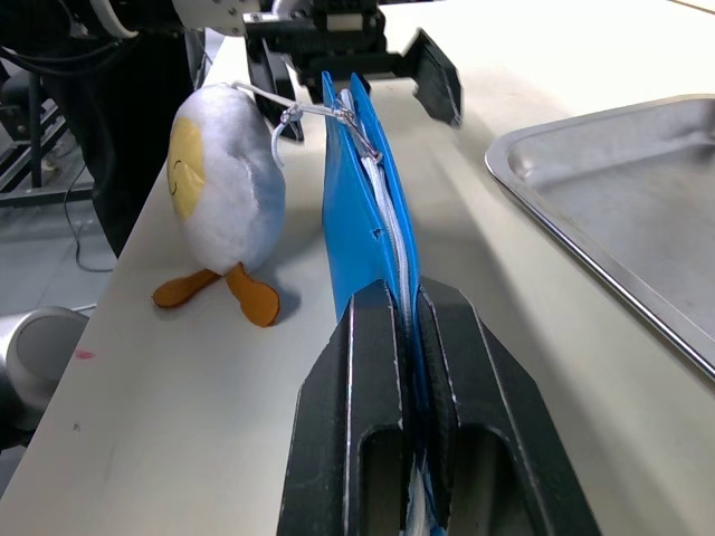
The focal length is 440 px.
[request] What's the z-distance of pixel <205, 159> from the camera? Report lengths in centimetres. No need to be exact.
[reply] It's 19 centimetres away.
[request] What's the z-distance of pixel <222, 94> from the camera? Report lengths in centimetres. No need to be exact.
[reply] It's 20 centimetres away.
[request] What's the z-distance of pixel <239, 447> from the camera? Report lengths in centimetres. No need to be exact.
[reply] It's 15 centimetres away.
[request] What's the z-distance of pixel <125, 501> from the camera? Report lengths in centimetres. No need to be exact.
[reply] It's 13 centimetres away.
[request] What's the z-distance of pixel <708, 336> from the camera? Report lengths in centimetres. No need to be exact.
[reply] It's 16 centimetres away.
